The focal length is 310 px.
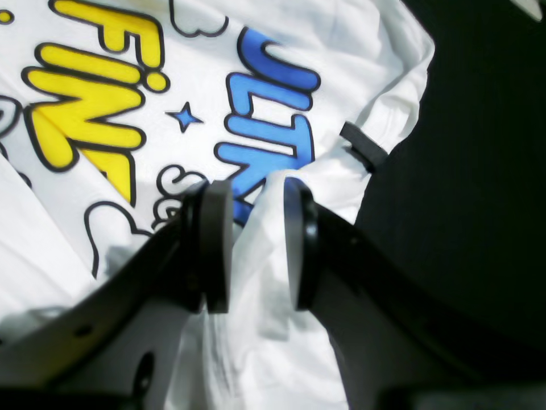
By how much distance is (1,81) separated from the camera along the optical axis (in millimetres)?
169

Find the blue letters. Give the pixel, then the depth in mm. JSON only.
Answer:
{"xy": [253, 156], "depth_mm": 226}

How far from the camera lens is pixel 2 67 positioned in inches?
6.75

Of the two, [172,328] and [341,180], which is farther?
[341,180]

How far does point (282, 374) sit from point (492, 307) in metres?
0.229

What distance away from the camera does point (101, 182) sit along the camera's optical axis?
17.9 cm

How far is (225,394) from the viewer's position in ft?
0.560

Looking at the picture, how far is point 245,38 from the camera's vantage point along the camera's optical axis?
9.16 inches

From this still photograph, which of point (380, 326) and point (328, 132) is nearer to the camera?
point (380, 326)

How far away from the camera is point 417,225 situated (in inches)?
11.54

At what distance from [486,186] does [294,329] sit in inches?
11.05

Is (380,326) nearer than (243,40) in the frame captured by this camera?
Yes

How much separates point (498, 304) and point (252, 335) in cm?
25.9

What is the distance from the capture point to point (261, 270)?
0.623 feet

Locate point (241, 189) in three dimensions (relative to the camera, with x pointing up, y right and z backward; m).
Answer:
(0.010, -0.022, -0.215)

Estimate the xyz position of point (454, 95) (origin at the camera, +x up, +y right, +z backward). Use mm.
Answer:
(126, 209, -372)

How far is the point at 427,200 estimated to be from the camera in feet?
1.005

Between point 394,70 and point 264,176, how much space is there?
0.166 meters
